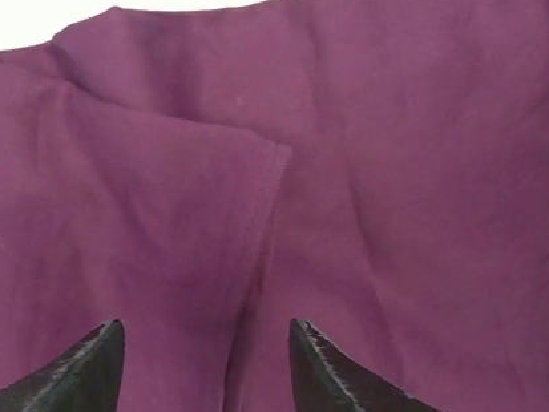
(1) Measure the sideways offset of the cloth seen at [411, 174] from the jaws. Measure in cm.
Solution: right: 8.4 cm
(2) How far ahead of the fingertips is the cloth seen at [411, 174], measured along the gripper's pointing direction, in cm?
Solution: 8.7 cm
